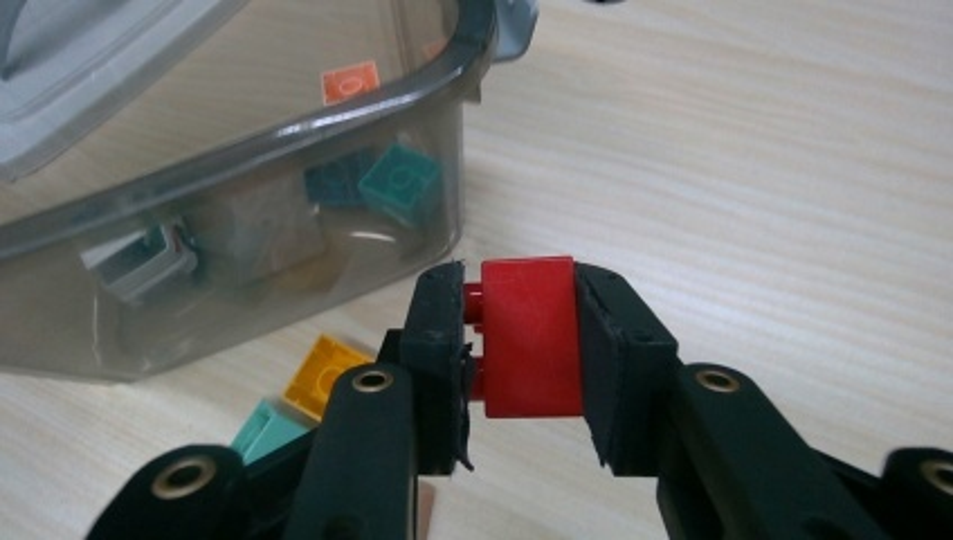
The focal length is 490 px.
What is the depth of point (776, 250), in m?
0.237
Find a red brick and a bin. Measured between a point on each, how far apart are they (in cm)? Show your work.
Red brick: at (529, 331), depth ~ 10.1 cm
Bin: at (279, 140), depth ~ 12.3 cm
Difference across the image ~ 7.6 cm
Depth difference = 12.3 - 10.1 = 2.2 cm
Straight-line distance = sqrt(difference across the image**2 + depth difference**2) = sqrt(7.6**2 + 2.2**2) = 7.9 cm
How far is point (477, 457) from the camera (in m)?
0.208
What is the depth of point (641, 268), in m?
0.238
